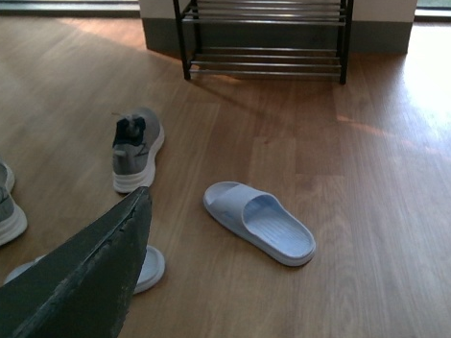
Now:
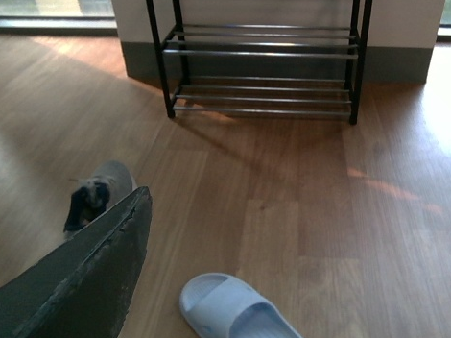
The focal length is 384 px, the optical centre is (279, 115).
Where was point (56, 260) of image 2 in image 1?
on the gripper
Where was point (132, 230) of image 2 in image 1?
on the gripper
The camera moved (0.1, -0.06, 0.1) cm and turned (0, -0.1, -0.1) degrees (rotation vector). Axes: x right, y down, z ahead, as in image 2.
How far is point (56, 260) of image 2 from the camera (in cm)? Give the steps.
Match in image 1: it moves with the camera, so can't triangulate
Depth ≈ 7.0 cm
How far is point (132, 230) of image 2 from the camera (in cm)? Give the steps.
Match in image 1: it moves with the camera, so can't triangulate
Depth ≈ 8.6 cm
